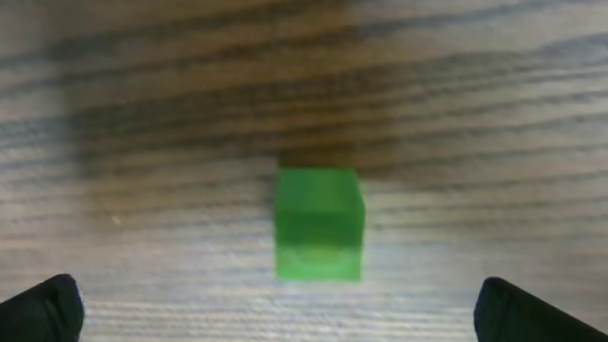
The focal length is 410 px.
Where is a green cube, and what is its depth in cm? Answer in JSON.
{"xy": [318, 192], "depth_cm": 12.0}
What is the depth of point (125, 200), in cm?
14.3
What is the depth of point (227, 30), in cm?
11.7
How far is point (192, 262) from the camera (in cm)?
15.4
